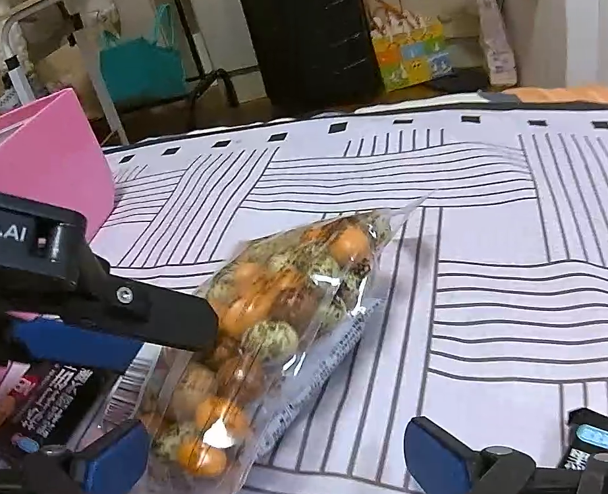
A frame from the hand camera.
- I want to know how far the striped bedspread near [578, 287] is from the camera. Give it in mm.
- 208 millimetres
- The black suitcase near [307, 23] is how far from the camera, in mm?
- 1349 millimetres
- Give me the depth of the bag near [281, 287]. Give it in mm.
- 158 millimetres
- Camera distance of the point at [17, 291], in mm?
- 105 millimetres
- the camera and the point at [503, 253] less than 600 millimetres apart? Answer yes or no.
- yes
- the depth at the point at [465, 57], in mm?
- 1566 millimetres
